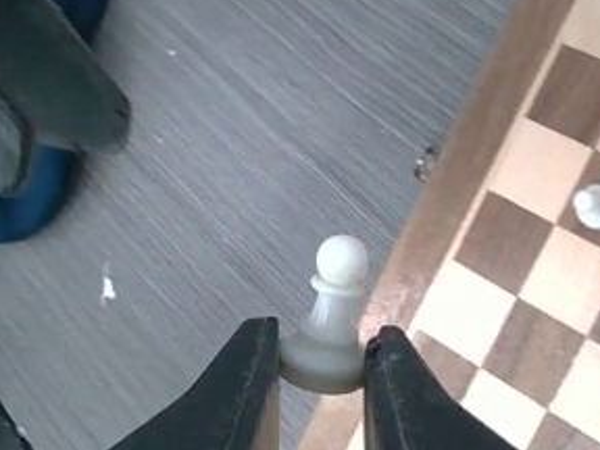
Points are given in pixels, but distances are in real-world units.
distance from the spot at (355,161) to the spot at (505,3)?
Somewhere around 9.4 cm.
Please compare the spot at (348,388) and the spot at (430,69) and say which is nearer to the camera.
The spot at (348,388), I think.
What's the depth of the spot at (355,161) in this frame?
Roughly 40.6 cm from the viewpoint.
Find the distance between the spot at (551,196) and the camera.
I'd say 33.1 cm.
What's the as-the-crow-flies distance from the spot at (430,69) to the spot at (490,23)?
About 3.2 cm apart.
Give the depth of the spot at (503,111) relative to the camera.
34.4 cm.
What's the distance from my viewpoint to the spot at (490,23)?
Roughly 37.8 cm from the viewpoint.
